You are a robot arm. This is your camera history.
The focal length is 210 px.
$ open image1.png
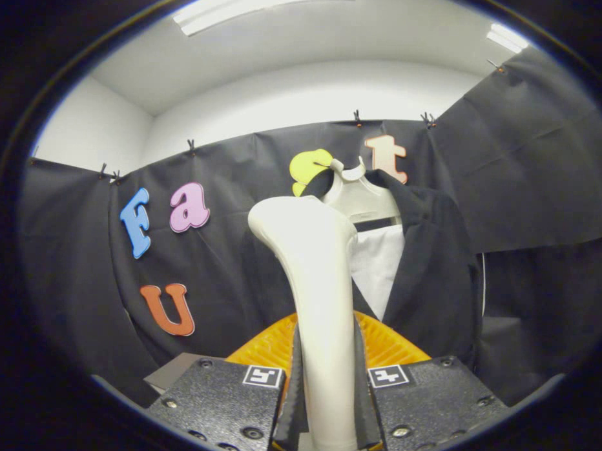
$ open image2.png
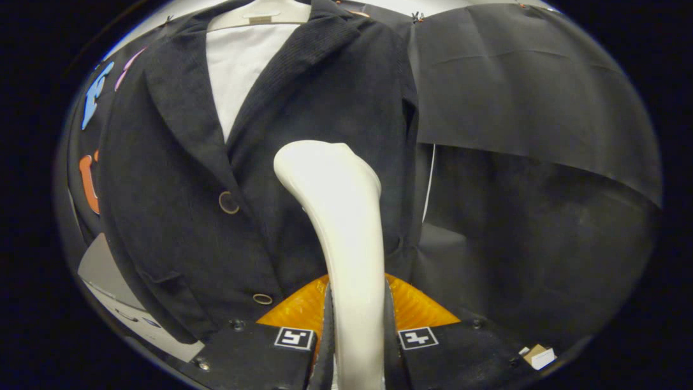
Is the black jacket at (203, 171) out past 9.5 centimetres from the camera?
yep
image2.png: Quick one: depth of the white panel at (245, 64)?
It's about 14 centimetres away.
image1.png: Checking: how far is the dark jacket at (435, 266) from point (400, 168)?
About 75 centimetres apart.
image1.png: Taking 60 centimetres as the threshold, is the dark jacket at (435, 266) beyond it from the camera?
nope
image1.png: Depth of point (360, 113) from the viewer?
Around 89 centimetres.
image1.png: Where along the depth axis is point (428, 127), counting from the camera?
82 centimetres or so.
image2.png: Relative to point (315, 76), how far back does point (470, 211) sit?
About 46 centimetres.
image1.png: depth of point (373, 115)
It's about 89 centimetres away.
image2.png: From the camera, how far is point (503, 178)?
That's 49 centimetres.
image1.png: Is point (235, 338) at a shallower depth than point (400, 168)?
yep
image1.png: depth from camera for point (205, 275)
It's roughly 77 centimetres from the lens.
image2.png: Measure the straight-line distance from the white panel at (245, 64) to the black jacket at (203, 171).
Straight line: 13 centimetres.
